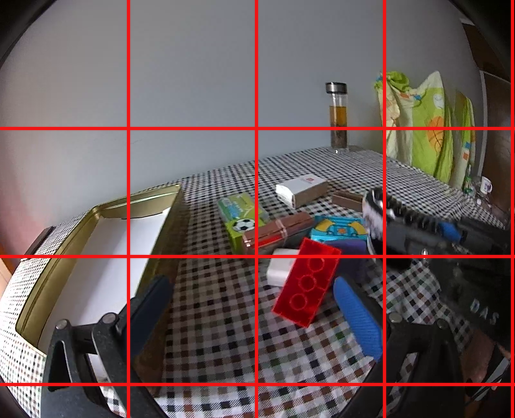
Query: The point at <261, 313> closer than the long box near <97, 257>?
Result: Yes.
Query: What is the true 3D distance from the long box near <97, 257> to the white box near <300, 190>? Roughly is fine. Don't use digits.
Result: Thirteen inches.
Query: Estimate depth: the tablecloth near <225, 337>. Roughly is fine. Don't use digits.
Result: Five inches.
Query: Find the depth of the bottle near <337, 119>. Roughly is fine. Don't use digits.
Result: Eighteen inches.
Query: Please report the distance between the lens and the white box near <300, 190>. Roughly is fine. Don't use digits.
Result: Eleven inches.
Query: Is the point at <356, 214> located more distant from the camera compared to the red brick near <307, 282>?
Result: Yes.
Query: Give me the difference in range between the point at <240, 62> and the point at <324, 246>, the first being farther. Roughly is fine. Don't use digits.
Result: Ten inches.
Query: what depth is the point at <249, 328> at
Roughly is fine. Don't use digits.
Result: Six inches.
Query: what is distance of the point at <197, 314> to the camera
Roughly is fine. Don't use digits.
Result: Six inches.
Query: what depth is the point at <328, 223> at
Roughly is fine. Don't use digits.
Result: Eight inches.
